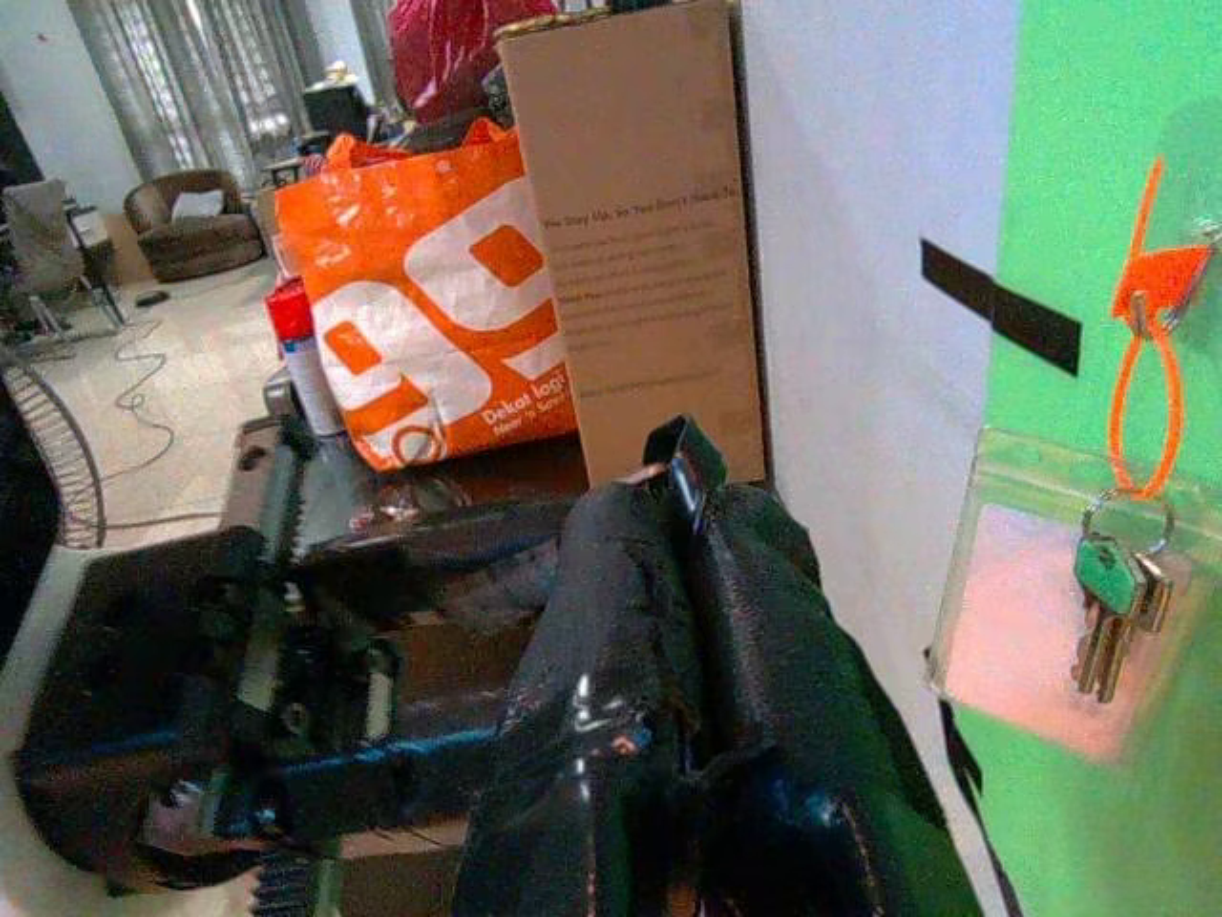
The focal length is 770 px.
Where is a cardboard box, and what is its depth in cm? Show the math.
Position in the image: (625, 115)
Edge pixels: (548, 254), (744, 238)
Size in the image = sqrt((744 - 548)^2 + (254 - 238)^2) = 197 px
Real size: about 15.3 cm
Depth = focal length * real size / size in the image = 770 * 15.3 / 197 = 59.8 cm
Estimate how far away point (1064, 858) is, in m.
0.280
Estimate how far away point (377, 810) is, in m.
0.116
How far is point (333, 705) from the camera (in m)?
0.133
